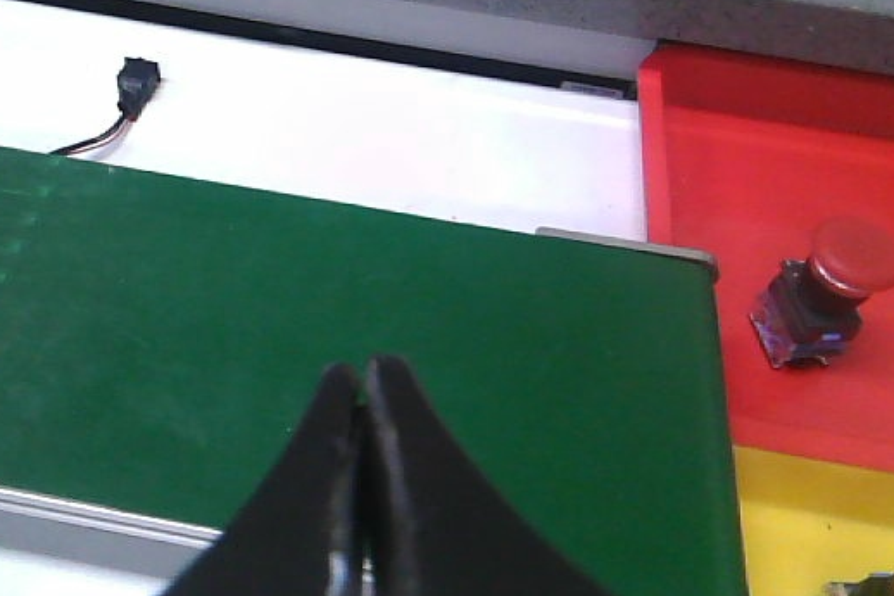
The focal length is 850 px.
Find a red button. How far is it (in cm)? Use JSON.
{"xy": [855, 254], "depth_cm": 36.6}
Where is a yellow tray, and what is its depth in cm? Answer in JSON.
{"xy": [824, 522], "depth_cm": 36.7}
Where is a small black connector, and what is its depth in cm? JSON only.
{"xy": [138, 78], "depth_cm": 50.4}
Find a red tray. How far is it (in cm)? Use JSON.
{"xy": [763, 147], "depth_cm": 51.1}
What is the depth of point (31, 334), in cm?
33.0
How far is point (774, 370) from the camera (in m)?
0.414
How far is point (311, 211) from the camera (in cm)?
37.3
